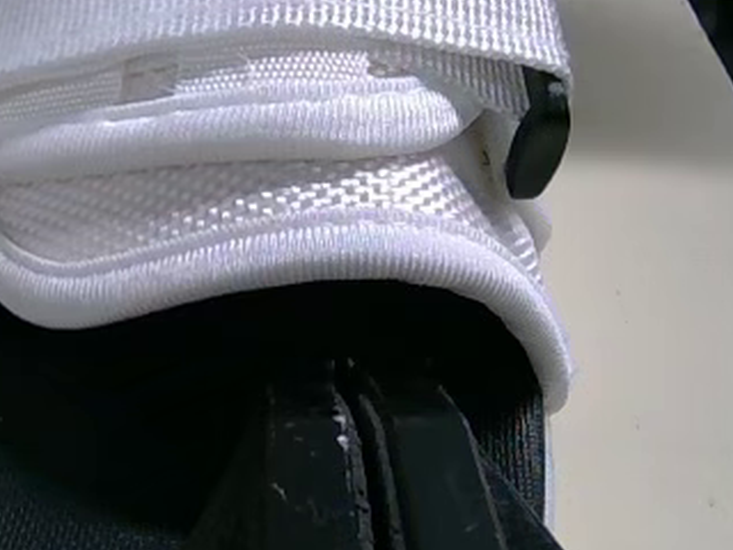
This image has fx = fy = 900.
the depth at the spot at (461, 101)?

It's about 9.3 centimeters away.

What's the distance to the spot at (500, 537) from the camera position?

The depth is 6.4 centimeters.

What's farther from the viewpoint: the spot at (690, 257) or the spot at (436, 198)?

The more distant is the spot at (690, 257).

